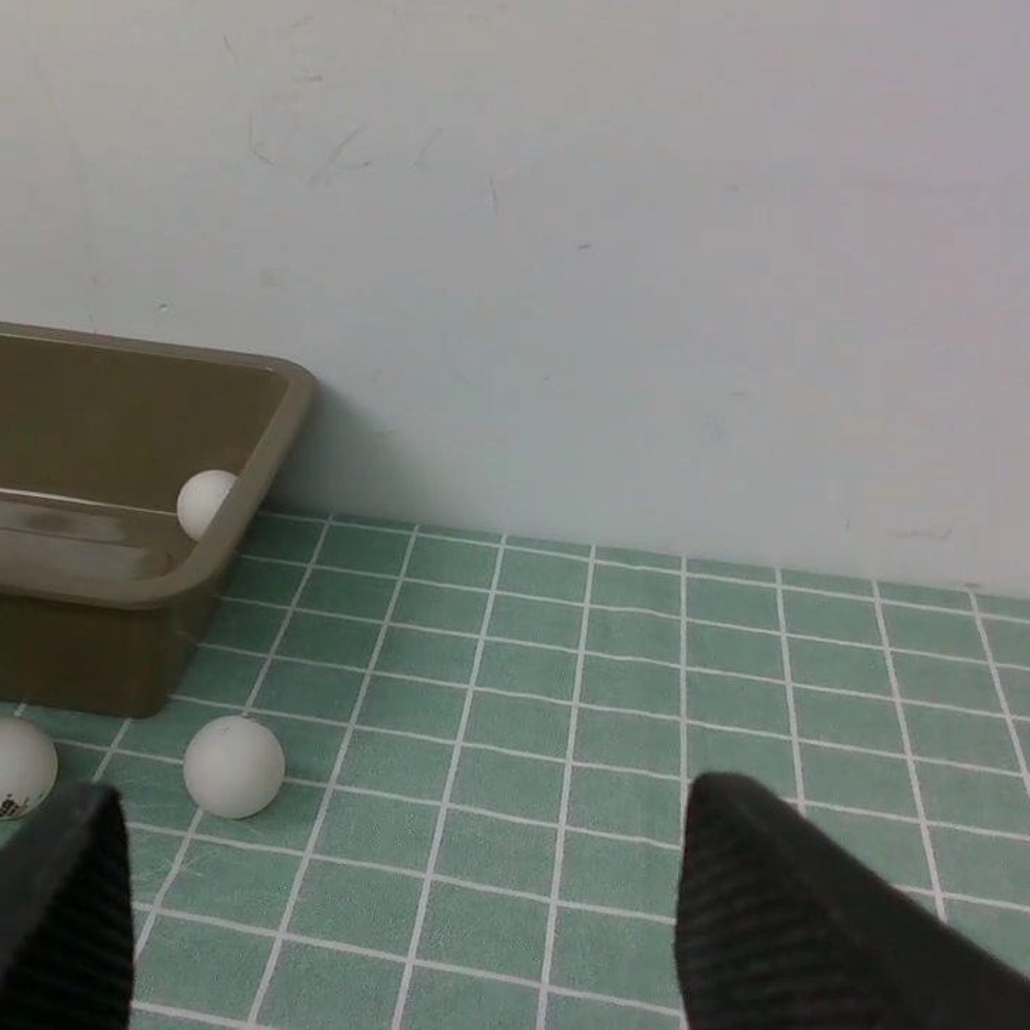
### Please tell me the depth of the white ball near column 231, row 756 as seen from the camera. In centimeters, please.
50.6 centimeters

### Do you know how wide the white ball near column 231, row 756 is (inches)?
1.5 inches

